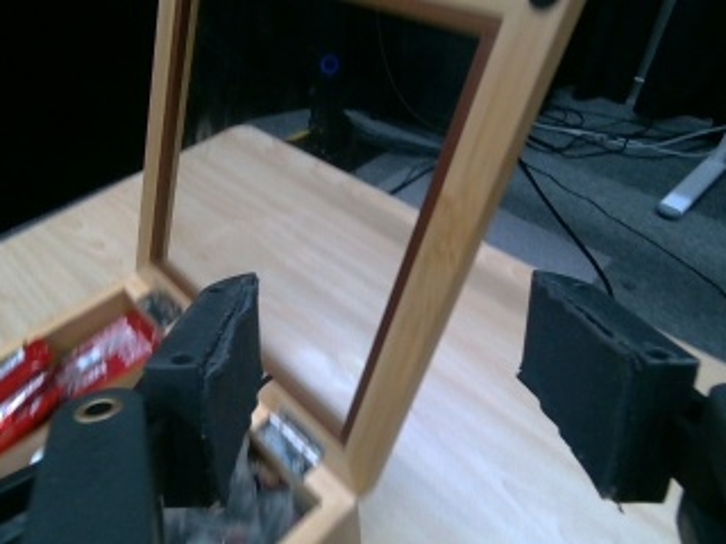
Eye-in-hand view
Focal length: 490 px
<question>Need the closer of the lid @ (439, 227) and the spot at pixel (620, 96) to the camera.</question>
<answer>the lid @ (439, 227)</answer>
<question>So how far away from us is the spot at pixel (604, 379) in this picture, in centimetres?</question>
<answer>7.5 cm</answer>
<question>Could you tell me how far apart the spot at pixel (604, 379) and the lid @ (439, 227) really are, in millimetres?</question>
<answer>114 mm</answer>
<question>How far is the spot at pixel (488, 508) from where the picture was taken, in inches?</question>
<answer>11.8 in</answer>
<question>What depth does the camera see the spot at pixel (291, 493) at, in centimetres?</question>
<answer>25.8 cm</answer>
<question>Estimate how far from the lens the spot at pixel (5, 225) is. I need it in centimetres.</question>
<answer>128.0 cm</answer>
